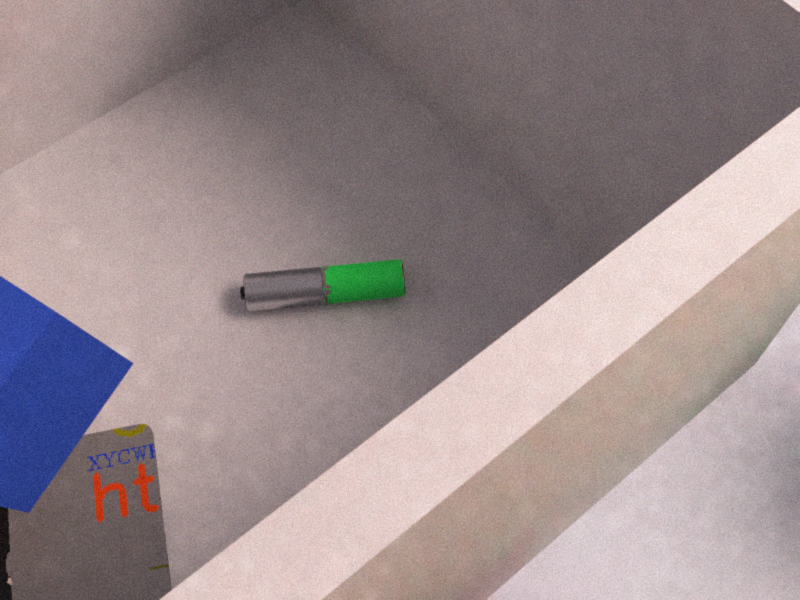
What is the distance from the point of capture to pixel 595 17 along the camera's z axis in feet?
0.756

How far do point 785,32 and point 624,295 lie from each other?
7.0cm

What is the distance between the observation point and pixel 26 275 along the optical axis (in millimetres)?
290

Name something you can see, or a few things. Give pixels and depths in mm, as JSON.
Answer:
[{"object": "battery", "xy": [323, 285], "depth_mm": 279}]

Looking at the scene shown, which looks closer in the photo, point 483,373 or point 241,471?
point 483,373

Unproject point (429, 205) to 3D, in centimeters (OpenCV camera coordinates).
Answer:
(0.9, -2.8, 30.4)

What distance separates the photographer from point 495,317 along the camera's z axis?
0.286 metres

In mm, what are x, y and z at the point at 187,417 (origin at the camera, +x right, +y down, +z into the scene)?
(-56, 31, 270)

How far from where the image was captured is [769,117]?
20.5cm

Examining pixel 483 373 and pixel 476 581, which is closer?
pixel 483 373

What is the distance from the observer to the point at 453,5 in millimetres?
275

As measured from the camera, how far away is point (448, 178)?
0.309 meters

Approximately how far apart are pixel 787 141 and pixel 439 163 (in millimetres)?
152

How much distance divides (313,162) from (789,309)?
0.471 feet

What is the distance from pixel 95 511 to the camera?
10.10 inches

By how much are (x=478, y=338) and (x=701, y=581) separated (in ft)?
0.278

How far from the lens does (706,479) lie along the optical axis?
0.874 ft

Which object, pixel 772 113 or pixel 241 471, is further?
pixel 241 471
